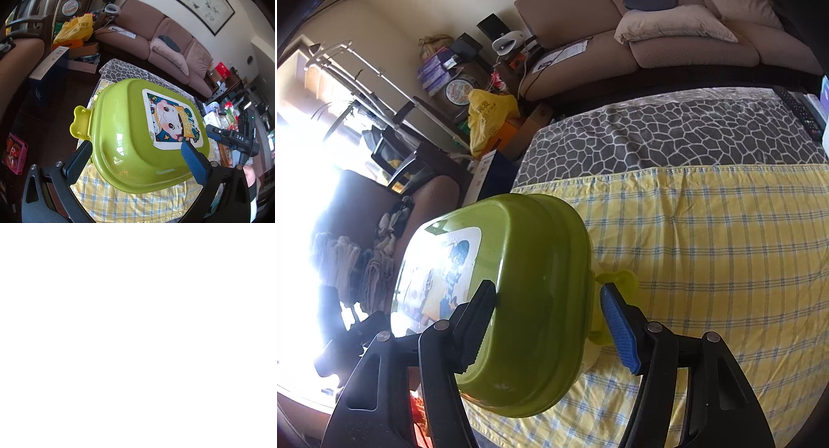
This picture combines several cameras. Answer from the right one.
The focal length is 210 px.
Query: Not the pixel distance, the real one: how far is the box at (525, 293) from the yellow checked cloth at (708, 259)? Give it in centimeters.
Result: approximately 24.1 cm
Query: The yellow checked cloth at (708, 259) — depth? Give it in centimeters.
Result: approximately 21.7 cm
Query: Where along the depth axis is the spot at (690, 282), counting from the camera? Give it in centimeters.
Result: approximately 22.0 cm
